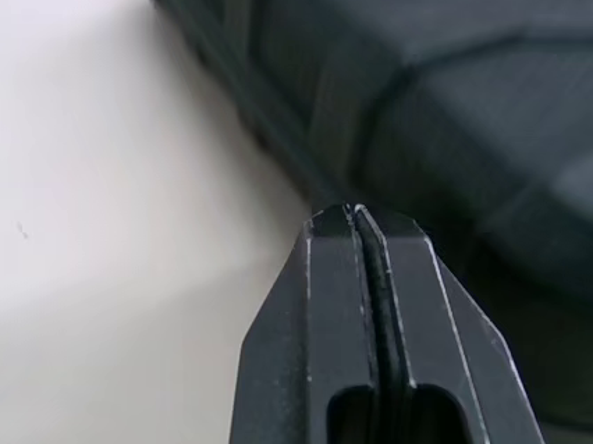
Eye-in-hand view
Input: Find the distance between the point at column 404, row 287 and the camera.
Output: ~0.065 m
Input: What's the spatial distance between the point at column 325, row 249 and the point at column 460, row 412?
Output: ~0.026 m
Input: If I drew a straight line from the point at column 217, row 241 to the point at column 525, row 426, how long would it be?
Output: ~0.115 m
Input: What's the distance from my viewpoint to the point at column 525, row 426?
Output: ~0.054 m
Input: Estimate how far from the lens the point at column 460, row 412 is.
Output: ~0.054 m
